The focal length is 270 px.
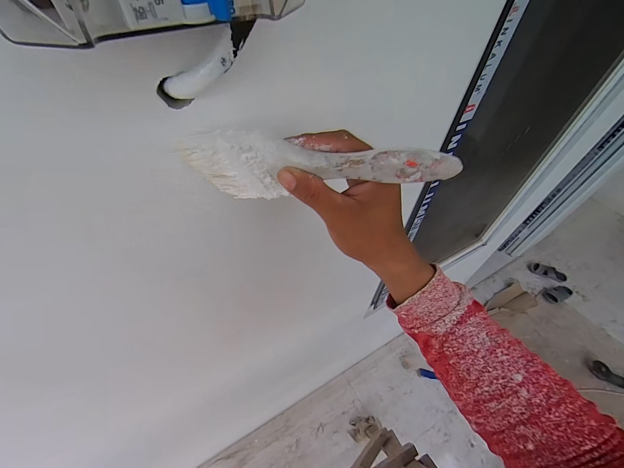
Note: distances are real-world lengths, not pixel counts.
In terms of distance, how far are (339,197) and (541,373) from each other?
0.720 feet

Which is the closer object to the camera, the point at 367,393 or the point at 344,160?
the point at 344,160

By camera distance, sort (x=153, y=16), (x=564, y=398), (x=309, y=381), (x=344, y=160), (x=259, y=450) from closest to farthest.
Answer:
(x=153, y=16), (x=344, y=160), (x=564, y=398), (x=259, y=450), (x=309, y=381)

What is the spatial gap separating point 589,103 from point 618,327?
6.677 feet

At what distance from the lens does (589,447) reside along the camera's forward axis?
0.654 feet

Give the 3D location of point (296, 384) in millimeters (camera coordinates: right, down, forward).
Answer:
(-92, 899, 1634)

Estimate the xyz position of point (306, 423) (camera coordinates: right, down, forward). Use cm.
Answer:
(-3.3, 106.8, 153.5)

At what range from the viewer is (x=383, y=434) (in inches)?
43.82

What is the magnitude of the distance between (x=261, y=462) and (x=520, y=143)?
6.051 feet

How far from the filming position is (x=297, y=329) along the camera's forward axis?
5.526 ft

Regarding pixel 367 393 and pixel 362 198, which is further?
pixel 367 393

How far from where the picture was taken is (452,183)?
1.107 meters

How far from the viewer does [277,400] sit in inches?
62.51

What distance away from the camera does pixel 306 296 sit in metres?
1.699

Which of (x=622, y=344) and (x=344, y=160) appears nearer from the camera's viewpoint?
(x=344, y=160)

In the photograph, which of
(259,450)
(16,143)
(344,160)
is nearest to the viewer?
(344,160)

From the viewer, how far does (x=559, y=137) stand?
778 mm

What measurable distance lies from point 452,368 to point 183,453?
5.343 ft

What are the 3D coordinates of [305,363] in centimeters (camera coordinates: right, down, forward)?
(-3.9, 78.8, 166.6)

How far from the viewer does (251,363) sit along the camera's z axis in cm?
159.7

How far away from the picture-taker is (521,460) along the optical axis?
226 mm

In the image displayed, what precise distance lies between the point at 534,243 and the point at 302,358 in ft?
6.420

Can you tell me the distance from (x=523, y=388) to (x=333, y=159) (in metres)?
0.235
